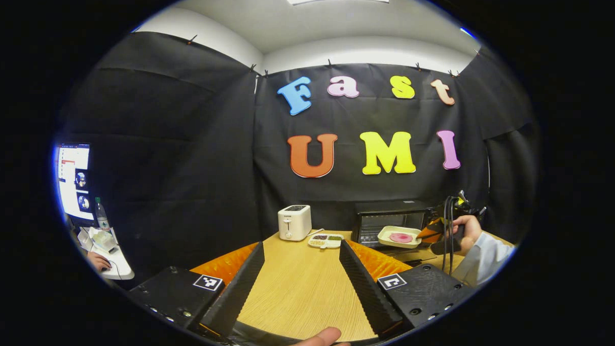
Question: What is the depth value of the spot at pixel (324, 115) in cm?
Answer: 100.0 cm

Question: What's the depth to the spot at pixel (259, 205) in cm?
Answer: 102.9 cm

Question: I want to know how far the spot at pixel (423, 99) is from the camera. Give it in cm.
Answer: 82.8 cm

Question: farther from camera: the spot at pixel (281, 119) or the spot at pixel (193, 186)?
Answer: the spot at pixel (281, 119)

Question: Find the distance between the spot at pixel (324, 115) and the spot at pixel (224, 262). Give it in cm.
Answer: 105.1 cm

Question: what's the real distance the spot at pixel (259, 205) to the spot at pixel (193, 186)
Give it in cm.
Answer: 47.6 cm

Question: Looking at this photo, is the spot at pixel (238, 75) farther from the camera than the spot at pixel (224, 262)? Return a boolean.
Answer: true

